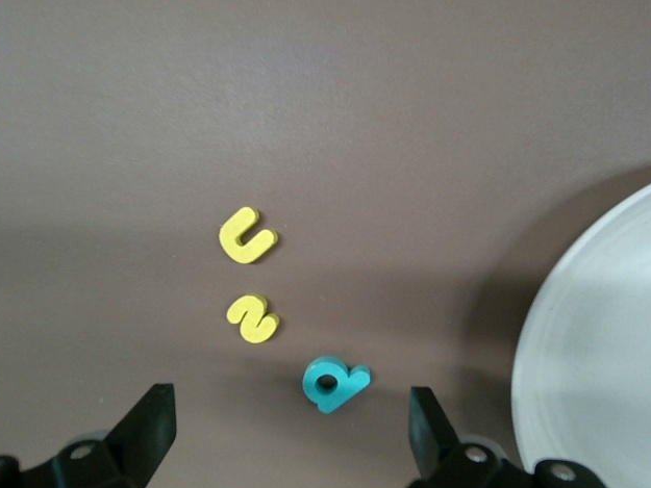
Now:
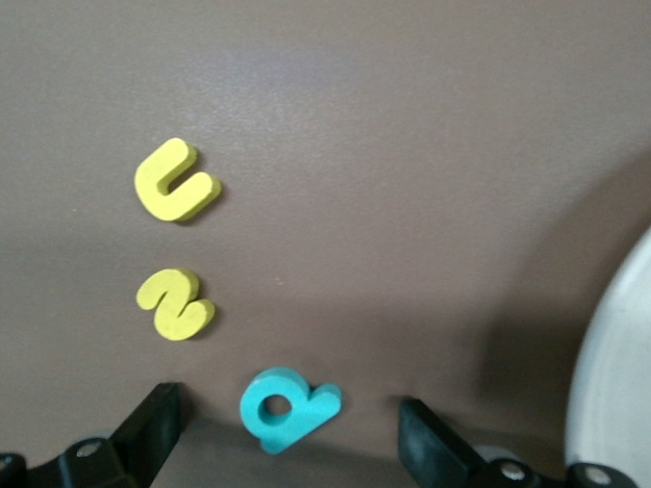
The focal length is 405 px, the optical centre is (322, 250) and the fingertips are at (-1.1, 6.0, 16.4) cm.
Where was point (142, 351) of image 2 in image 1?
[232, 351]
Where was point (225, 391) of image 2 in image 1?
[292, 374]
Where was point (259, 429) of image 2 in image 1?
[316, 398]
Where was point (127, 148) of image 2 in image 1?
[210, 213]
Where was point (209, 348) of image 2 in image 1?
[278, 346]
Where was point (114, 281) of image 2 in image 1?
[208, 305]
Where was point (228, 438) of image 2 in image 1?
[295, 405]
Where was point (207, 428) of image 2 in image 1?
[280, 399]
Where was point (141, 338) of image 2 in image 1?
[231, 343]
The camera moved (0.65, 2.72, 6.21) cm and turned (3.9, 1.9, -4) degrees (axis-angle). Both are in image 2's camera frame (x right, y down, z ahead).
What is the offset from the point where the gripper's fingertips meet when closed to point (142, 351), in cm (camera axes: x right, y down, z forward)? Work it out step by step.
Match in image 1: (232, 351)
Lens distortion: small
With the camera's turn undone = (232, 351) rotated by (-3.9, -1.9, 4) degrees = (208, 375)
Parallax in x = 208 - 142 = 66 px
Pixels from centre = 208 - 322 = -114 px
Depth = (focal length * move right - pixels from centre * move ahead) / parallax = (405 * 0.65 - (-114) * 6.21) / 66 = (263.25 - (-707.94)) / 66 = 971.19 / 66 = 14.7 cm
Right of the camera = (x - centre x) * depth / focal length = (142 - 322) * 14.7 / 405 = -6.5 cm
Down from the camera = (y - centre y) * depth / focal length = (351 - 250) * 14.7 / 405 = 3.7 cm
Offset = (right, down, depth) - fingertips = (-6.5, 3.7, 14.7) - (-1.1, 6.0, 16.4) = (-5.4, -2.3, -1.7) cm
Between the fingers? no
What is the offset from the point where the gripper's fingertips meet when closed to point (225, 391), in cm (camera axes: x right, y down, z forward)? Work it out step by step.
Match in image 1: (292, 374)
Lens distortion: small
With the camera's turn undone = (292, 374) rotated by (-3.9, -1.9, 4) degrees = (268, 402)
Parallax in x = 268 - 225 = 43 px
Pixels from centre = 268 - 322 = -54 px
Depth = (focal length * move right - pixels from centre * move ahead) / parallax = (405 * 0.65 - (-54) * 6.21) / 43 = (263.25 - (-335.34)) / 43 = 598.59 / 43 = 13.9 cm
Right of the camera = (x - centre x) * depth / focal length = (225 - 322) * 13.9 / 405 = -3.3 cm
Down from the camera = (y - centre y) * depth / focal length = (391 - 250) * 13.9 / 405 = 4.8 cm
Offset = (right, down, depth) - fingertips = (-3.3, 4.8, 13.9) - (-1.1, 6.0, 16.4) = (-2.2, -1.2, -2.5) cm
Between the fingers? maybe
